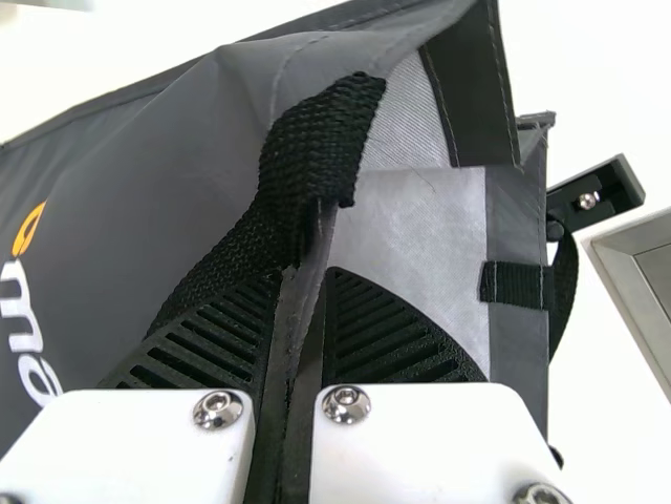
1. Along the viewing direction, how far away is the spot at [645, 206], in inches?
16.2
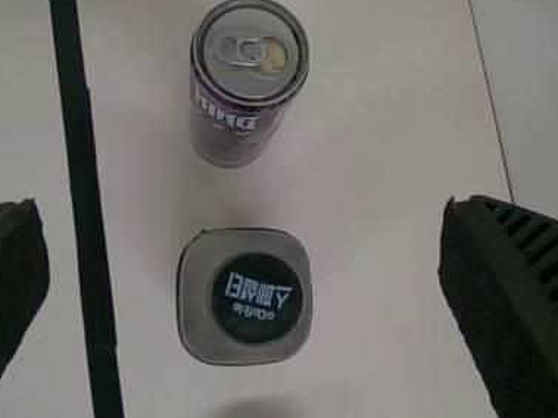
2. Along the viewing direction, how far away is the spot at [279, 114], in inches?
11.5
